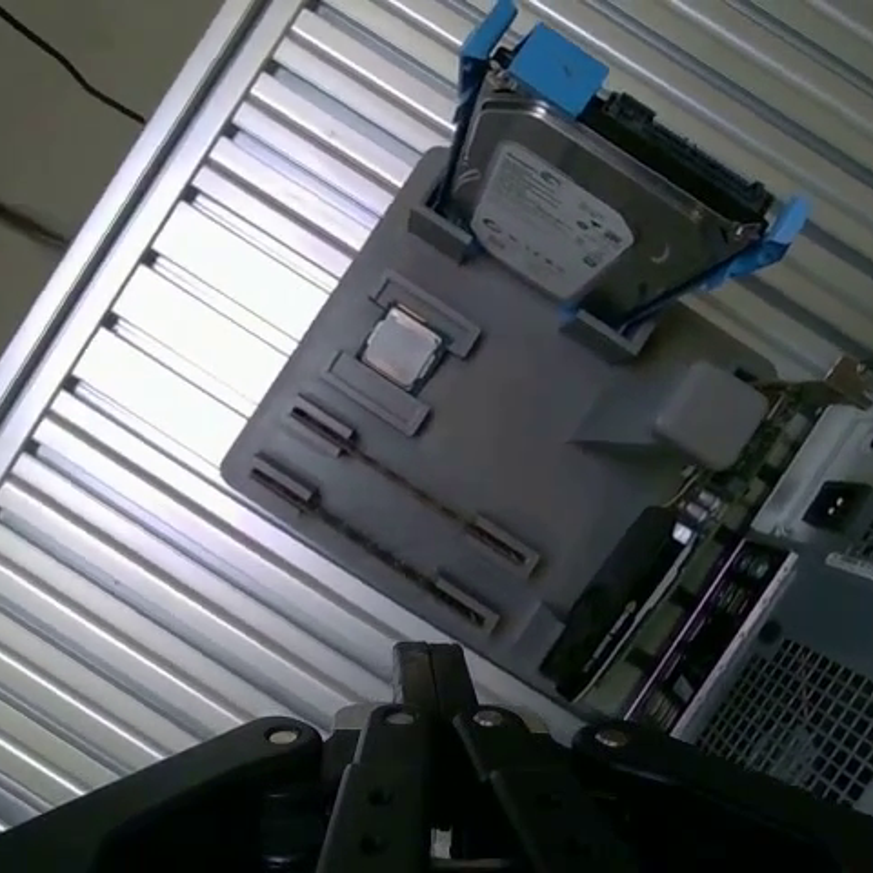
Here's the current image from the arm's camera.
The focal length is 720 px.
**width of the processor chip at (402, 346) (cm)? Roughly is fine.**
3

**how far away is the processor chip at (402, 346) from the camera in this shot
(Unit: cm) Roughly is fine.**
36

